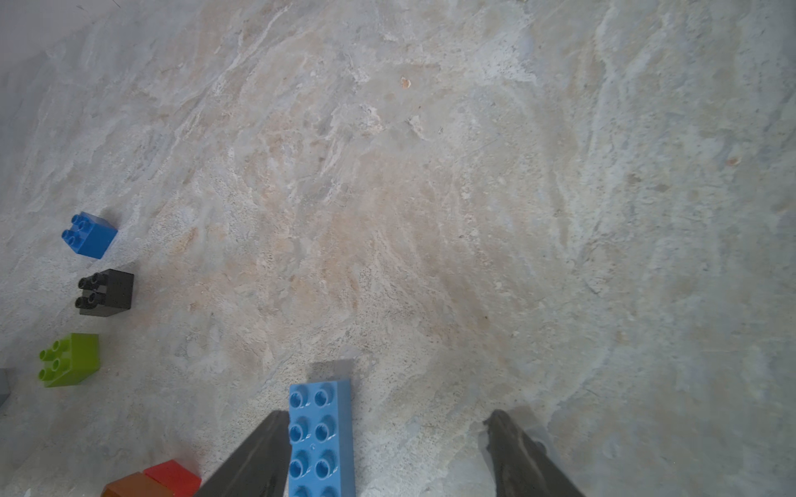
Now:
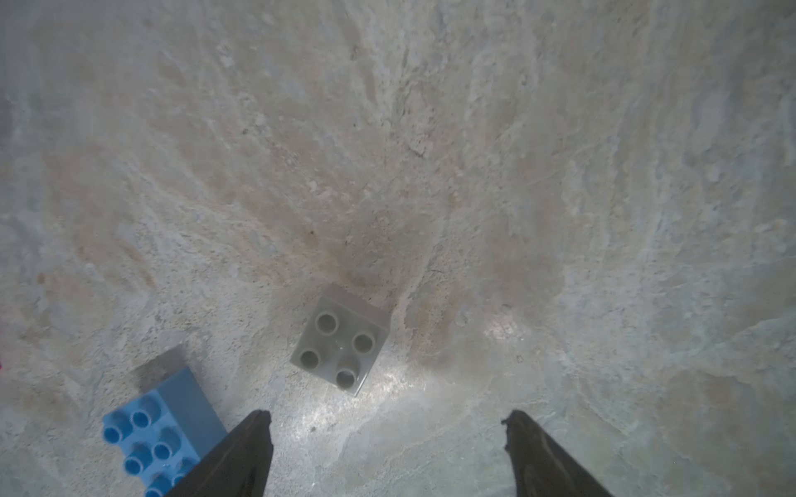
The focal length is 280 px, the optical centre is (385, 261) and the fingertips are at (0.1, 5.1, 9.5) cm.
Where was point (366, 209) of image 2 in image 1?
[537, 316]
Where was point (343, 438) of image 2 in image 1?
out of view
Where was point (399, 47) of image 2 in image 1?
[594, 218]
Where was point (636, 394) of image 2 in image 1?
out of view
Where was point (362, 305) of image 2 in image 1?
[512, 393]
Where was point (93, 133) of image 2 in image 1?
[366, 210]
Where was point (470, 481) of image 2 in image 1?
out of view
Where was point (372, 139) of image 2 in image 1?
[556, 269]
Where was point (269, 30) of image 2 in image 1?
[500, 186]
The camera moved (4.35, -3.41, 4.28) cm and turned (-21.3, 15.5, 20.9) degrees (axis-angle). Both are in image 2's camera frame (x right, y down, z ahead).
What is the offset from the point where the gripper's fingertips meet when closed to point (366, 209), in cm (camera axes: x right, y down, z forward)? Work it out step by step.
Same point in image 1: (537, 316)
Lens distortion: small
Without the rotation = (537, 316) rotated by (21.3, -15.5, -20.9) degrees = (444, 171)
Parallax in x = 444 - 366 = 78 px
Pixels from centre = 444 - 385 = 59 px
Depth = (focal length × move right - pixels from centre × move ahead) / parallax = (280 × 4.35 - 59 × 4.28) / 78 = (1218 - 252.52) / 78 = 965.48 / 78 = 12.4 cm
Right of the camera ≈ -0.9 cm
Down from the camera ≈ -2.1 cm
From the fingertips = (right, down, depth) - fingertips = (-0.9, -2.1, 12.4) - (0.1, 5.1, 9.5) = (-1.0, -7.2, 2.9) cm
Between the fingers? no
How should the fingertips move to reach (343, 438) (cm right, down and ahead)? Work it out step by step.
Same point in image 1: out of view, so can't triangulate
Depth ≈ 14.2 cm
Right of the camera ≈ -2.2 cm
Down from the camera ≈ 8.4 cm
From the fingertips = (right, down, depth) - fingertips = (-2.2, 8.4, 14.2) - (0.1, 5.1, 9.5) = (-2.3, 3.3, 4.7) cm
Between the fingers? no
